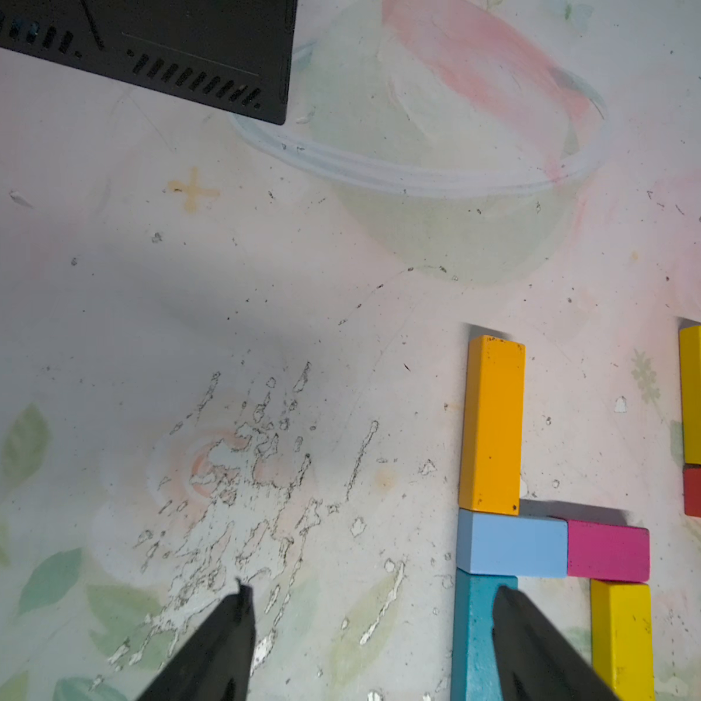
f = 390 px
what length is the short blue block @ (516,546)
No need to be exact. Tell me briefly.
I'd say 6 cm.
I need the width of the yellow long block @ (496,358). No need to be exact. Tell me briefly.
My estimate is 3 cm.
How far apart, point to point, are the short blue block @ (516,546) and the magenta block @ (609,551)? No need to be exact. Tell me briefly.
6 cm
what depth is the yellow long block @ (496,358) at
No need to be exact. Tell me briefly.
Its depth is about 22 cm.
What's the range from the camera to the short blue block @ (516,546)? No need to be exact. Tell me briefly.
It's about 21 cm away.
